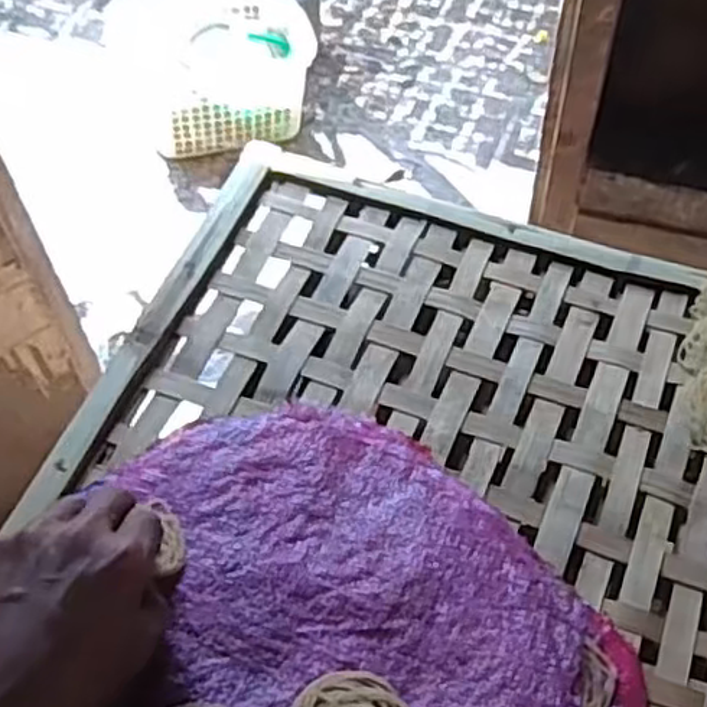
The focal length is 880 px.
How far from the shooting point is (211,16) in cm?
221.5

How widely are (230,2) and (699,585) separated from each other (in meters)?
2.006

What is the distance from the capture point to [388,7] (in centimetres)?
264.6

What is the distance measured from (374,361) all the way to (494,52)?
6.742ft

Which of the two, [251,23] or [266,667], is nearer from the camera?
[266,667]

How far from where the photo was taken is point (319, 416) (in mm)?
572

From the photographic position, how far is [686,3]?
0.874 meters

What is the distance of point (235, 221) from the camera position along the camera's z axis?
2.326 ft

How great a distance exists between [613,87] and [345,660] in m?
0.677

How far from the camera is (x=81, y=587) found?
40.0 centimetres

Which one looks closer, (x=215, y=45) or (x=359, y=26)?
(x=215, y=45)

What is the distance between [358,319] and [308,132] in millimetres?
1659

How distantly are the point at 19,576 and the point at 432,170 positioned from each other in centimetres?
189.7

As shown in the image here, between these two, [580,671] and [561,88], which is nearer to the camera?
[580,671]

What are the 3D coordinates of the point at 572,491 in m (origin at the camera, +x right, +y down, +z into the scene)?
(0.143, 0.090, 0.560)

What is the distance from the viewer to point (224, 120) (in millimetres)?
2128

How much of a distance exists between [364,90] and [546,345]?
6.031 feet

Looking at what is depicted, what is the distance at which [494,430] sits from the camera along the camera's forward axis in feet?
1.949

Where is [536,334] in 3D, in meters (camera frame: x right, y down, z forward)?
(0.133, -0.011, 0.643)

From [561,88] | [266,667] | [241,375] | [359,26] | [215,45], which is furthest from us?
[359,26]

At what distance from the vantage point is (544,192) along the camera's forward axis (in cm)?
101.5

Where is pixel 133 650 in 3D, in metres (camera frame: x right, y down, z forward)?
(-0.107, 0.146, 0.423)

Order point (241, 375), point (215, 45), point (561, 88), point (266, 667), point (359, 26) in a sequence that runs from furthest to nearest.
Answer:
1. point (359, 26)
2. point (215, 45)
3. point (561, 88)
4. point (241, 375)
5. point (266, 667)
